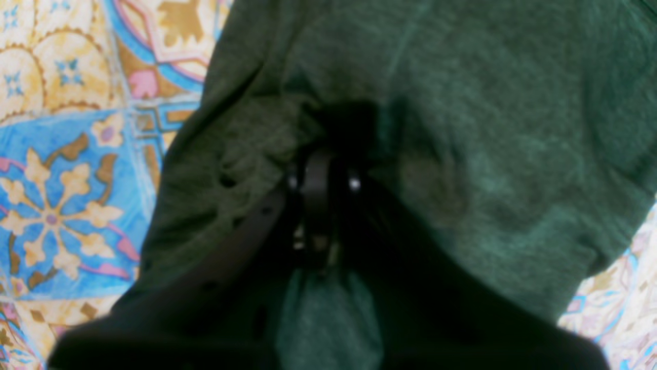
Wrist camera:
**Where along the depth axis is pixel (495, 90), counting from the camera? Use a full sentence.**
Relative to the camera, pixel (495, 90) sits at a depth of 4.7in.

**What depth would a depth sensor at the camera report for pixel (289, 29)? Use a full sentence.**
From where the picture was taken, pixel (289, 29) is about 4.1in away.

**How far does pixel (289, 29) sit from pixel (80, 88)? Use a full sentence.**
The actual distance between pixel (80, 88) and pixel (289, 29) is close to 3.3in.

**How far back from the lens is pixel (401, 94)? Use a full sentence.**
Pixel (401, 94) is at a depth of 4.2in.

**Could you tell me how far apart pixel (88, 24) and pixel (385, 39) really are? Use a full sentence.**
Pixel (385, 39) lies at a distance from pixel (88, 24) of about 4.3in.

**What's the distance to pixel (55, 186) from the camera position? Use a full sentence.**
The distance from the camera to pixel (55, 186) is 4.6in.

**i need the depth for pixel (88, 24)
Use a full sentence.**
From the viewpoint of this photo, pixel (88, 24) is 3.9in away.

